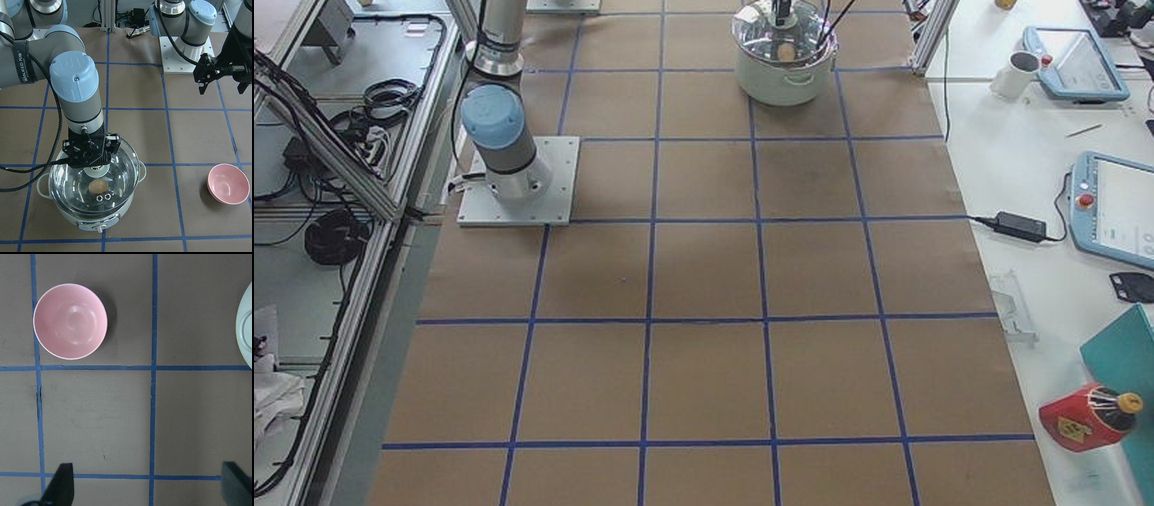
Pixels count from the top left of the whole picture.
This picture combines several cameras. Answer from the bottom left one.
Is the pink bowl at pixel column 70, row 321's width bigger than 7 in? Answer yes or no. No.
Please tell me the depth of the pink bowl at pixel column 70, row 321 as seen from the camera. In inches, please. 18.9 in.
